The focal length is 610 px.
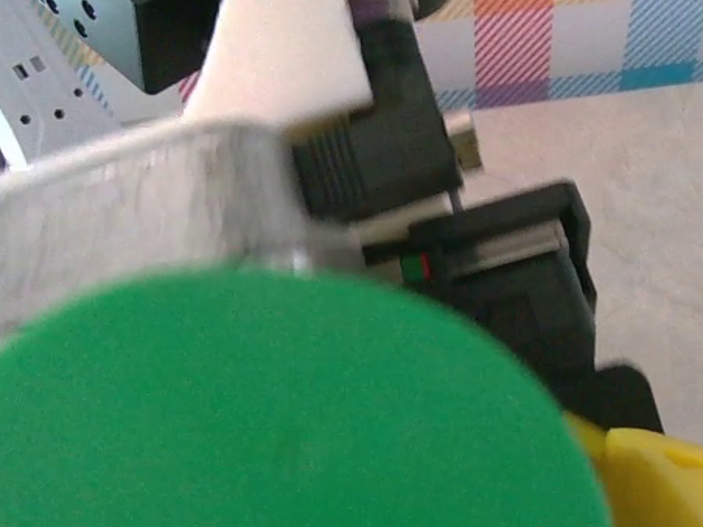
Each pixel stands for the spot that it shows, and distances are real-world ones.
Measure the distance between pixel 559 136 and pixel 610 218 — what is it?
0.427 ft

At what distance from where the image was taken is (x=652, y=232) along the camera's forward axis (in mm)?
479

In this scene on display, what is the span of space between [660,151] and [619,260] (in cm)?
15.7

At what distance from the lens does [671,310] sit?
42.2cm

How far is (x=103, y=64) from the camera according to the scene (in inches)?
27.20

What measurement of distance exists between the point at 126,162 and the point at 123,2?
129 mm

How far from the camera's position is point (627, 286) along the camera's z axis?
0.44m

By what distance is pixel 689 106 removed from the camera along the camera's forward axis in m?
0.59

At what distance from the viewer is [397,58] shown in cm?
7.2

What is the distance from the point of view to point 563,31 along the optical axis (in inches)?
26.00

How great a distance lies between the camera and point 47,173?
2.44 inches

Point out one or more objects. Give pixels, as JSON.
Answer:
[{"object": "green cap", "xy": [260, 451]}]

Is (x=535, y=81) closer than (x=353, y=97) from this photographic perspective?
No

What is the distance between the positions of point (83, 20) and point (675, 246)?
0.44 metres

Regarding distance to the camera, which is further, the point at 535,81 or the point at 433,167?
the point at 535,81

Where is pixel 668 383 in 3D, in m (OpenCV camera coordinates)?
(0.204, 0.077, 0.383)

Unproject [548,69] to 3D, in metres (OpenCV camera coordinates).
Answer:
(0.231, -0.228, 0.693)

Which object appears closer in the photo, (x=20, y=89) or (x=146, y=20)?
(x=146, y=20)
